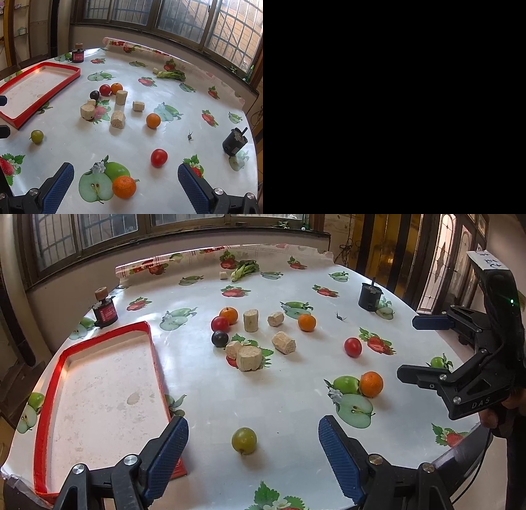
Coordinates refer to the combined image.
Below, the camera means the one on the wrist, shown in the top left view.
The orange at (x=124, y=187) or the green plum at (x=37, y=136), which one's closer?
the orange
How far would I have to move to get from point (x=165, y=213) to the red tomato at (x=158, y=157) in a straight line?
about 101 mm
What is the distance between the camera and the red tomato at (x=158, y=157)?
about 220 mm
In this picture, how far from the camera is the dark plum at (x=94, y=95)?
about 338 mm
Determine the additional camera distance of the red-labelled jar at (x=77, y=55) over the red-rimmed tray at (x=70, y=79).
about 144 mm
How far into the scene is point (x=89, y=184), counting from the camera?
about 176 mm
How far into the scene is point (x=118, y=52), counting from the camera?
about 754 mm
